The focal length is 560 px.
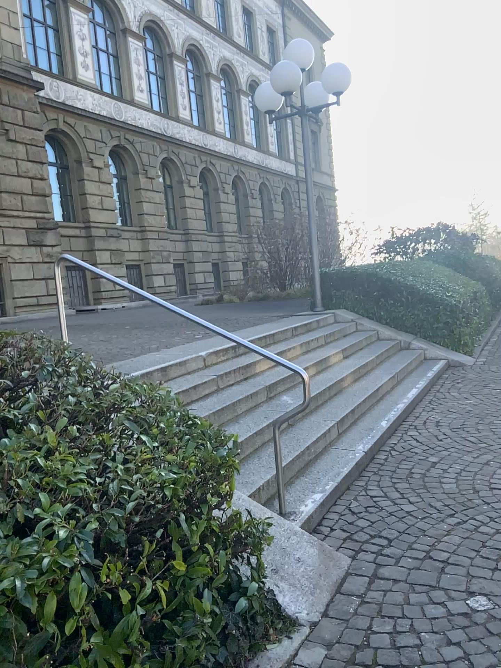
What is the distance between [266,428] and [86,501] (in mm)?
2565

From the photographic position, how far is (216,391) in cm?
478

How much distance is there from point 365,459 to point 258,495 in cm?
128

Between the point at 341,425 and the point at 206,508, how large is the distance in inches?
114

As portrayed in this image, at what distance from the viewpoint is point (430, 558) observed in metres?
2.93

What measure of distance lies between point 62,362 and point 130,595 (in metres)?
1.20

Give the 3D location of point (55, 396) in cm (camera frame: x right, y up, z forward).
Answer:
(-83, -30, 237)

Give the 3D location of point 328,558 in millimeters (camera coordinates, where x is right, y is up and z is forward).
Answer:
(430, -1253, 3010)

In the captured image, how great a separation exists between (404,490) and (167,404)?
202cm

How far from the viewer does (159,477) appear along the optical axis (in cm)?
206

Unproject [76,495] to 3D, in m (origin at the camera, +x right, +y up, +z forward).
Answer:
(-0.57, -0.55, 1.81)

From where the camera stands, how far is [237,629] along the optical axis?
2223 mm

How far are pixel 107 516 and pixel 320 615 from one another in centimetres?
129

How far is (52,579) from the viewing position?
5.14 feet

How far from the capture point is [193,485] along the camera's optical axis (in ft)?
7.25

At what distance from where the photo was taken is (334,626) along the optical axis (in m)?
2.46

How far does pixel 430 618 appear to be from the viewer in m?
2.45

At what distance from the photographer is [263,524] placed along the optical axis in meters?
2.52
